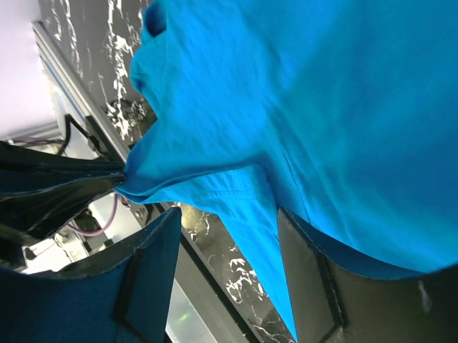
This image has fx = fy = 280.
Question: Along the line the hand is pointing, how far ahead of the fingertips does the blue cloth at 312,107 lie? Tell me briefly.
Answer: Still 3.2 centimeters.

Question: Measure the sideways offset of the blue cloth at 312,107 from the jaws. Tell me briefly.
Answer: 4.1 centimeters to the right, roughly.

